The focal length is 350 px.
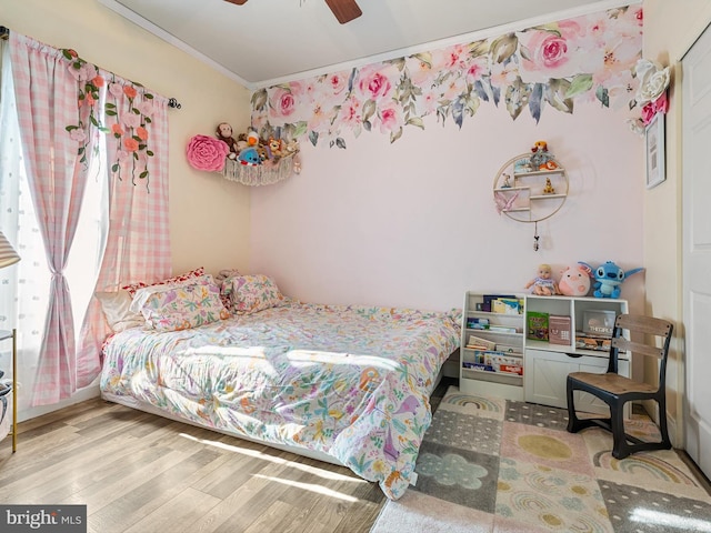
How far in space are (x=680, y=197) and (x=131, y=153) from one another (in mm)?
3551

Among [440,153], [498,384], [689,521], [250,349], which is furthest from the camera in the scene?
[440,153]

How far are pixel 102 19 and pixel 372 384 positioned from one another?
10.0 feet

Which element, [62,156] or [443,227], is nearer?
[62,156]

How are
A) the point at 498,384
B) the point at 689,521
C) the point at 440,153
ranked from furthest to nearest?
the point at 440,153 → the point at 498,384 → the point at 689,521

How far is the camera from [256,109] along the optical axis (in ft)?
12.5

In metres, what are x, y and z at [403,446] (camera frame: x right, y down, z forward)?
(0.21, 0.78, 1.52)

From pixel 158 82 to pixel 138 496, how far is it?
9.50ft

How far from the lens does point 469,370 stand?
107 inches

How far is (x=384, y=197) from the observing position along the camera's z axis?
3.27 m

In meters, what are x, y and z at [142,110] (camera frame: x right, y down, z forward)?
(-1.62, -1.19, 2.67)

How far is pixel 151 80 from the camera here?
110 inches

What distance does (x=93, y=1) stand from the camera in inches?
94.6

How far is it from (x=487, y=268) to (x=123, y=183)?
289 cm

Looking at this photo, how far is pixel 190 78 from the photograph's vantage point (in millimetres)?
3115

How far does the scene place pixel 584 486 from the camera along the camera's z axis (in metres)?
1.57

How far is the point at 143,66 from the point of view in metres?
2.74

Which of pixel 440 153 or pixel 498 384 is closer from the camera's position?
pixel 498 384

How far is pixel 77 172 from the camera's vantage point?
228 cm

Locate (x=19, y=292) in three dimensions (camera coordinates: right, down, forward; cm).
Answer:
(-198, 15, 206)

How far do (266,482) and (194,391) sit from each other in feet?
2.19

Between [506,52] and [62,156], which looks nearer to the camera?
[62,156]

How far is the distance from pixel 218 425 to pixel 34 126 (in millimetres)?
2055
